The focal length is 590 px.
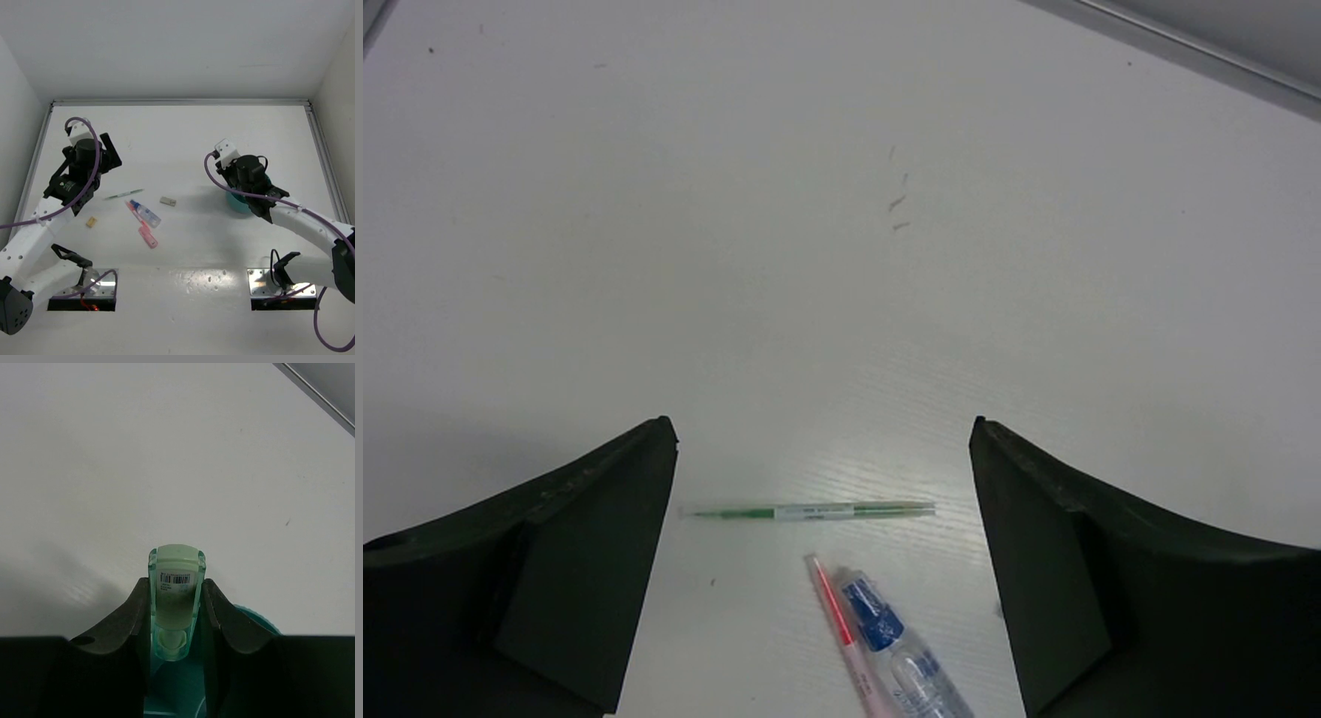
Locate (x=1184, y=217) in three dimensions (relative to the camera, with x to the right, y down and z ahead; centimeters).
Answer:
(26.6, -11.2, 46.0)

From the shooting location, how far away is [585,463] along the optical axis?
0.112 meters

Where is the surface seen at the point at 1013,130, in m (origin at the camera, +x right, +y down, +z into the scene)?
(0.127, -0.175, 0.447)

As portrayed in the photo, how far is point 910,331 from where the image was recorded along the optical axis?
0.393m

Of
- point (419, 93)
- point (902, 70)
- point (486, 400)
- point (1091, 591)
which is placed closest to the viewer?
point (1091, 591)

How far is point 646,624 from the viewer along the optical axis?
0.324 m

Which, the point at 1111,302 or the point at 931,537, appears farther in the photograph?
the point at 1111,302

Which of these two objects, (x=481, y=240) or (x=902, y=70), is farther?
(x=902, y=70)

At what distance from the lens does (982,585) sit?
14.35 inches

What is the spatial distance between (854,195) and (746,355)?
0.451 feet

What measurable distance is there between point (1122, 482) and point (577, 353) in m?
0.364

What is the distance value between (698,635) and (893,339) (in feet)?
0.697

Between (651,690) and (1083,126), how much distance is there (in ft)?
1.610

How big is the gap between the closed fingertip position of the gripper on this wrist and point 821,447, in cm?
21.8

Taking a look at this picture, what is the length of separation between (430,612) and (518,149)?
1.262 feet

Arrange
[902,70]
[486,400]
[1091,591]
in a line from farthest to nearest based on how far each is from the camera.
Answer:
[902,70] > [486,400] > [1091,591]

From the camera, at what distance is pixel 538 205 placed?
36.5 cm

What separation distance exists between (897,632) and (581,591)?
268 millimetres

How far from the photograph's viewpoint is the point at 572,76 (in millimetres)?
389

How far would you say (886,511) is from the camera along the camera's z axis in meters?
0.363

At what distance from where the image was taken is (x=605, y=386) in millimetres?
348

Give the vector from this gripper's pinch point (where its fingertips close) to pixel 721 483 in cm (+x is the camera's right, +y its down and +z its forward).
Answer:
(-6.8, 5.5, 19.9)

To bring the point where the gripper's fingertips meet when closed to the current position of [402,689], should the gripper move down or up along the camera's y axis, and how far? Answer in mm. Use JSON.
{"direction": "down", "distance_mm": 17}

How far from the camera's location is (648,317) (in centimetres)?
36.2

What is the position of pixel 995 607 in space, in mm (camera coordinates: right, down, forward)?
(92, 155, 363)

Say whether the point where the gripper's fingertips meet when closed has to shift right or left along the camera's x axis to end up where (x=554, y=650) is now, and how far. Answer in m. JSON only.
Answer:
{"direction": "left", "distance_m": 0.038}

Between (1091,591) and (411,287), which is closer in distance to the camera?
(1091,591)
